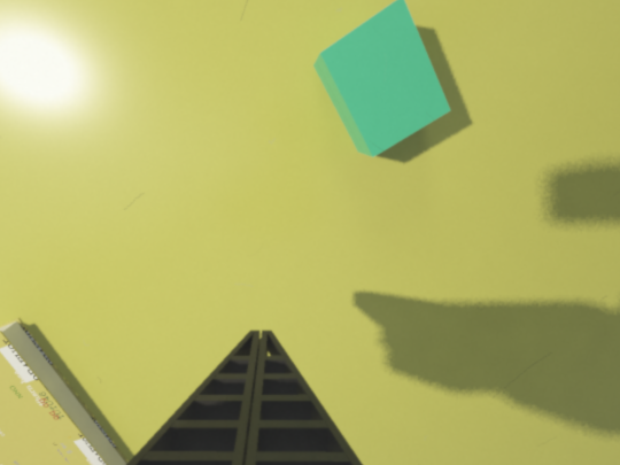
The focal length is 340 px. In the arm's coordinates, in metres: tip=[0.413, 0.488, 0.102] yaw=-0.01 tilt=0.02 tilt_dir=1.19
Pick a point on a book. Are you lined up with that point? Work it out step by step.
Book: pixel (0, 438)
Spot straight below the gripper: (267, 269)
Error right in the picture ≈ -0.178 m
Error up in the picture ≈ -0.109 m
Picture right, in the arm's axes = (cos(yaw), sin(yaw)) = (cos(-0.01), sin(-0.01)) = (1.000, -0.010)
Picture up, in the arm's axes = (-sin(yaw), cos(yaw)) = (0.010, 1.000)
Move = error right * picture right + error up * picture up = -0.178 * (1.000, -0.010) + (-0.109) * (0.010, 1.000) = (-0.179, -0.107) m
New position = tip + move = (0.413, 0.488) + (-0.179, -0.107) = (0.234, 0.381) m
Distance to move = sqrt((-0.179)^2 + (-0.107)^2) = 0.209 m
Lined up (within 0.02 m)? 0.209 >= 0.02, so no
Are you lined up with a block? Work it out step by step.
Block: pixel (381, 80)
Spot straight below the gripper: (267, 269)
Error right in the picture ≈ 0.049 m
Error up in the picture ≈ 0.092 m
Picture right, in the arm's axes = (cos(yaw), sin(yaw)) = (cos(-0.01), sin(-0.01)) = (1.000, -0.010)
Picture up, in the arm's axes = (-sin(yaw), cos(yaw)) = (0.010, 1.000)
Move = error right * picture right + error up * picture up = 0.049 * (1.000, -0.010) + 0.092 * (0.010, 1.000) = (0.050, 0.092) m
New position = tip + move = (0.413, 0.488) + (0.050, 0.092) = (0.463, 0.580) m
Distance to move = sqrt(0.050^2 + 0.092^2) = 0.105 m
Lined up (within 0.02 m)? 0.105 >= 0.02, so no
